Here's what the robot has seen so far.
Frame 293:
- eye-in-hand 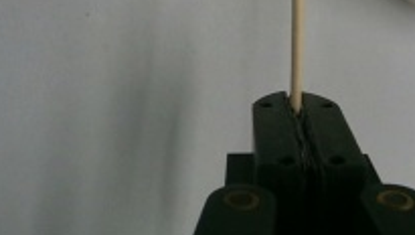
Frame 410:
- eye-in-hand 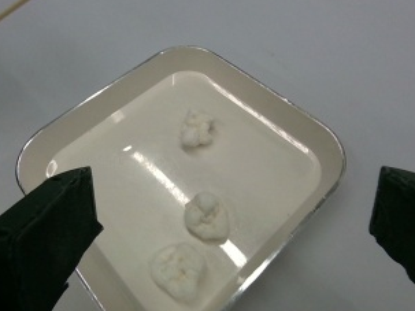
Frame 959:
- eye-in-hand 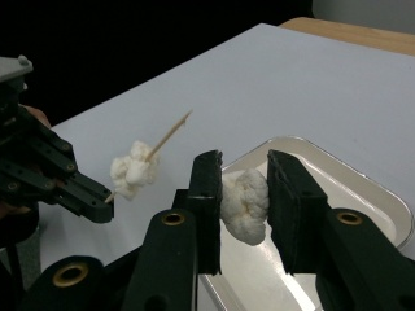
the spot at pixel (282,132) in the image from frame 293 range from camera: 88 millimeters
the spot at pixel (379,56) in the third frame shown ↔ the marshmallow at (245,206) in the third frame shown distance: 401 millimeters
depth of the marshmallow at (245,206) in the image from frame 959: 94 millimeters
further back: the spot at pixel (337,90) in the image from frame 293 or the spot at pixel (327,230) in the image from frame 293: the spot at pixel (337,90) in the image from frame 293
